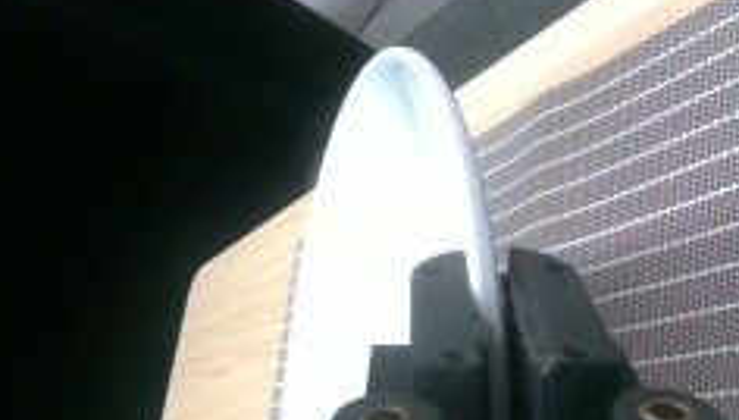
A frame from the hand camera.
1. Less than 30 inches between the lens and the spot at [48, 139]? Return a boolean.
false
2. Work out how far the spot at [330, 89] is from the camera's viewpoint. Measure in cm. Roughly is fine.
159 centimetres
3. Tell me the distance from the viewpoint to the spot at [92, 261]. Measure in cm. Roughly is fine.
136 centimetres
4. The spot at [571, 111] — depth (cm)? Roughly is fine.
28 centimetres
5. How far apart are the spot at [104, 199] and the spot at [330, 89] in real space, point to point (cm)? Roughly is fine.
54 centimetres
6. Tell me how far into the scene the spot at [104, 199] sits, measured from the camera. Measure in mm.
1404 millimetres
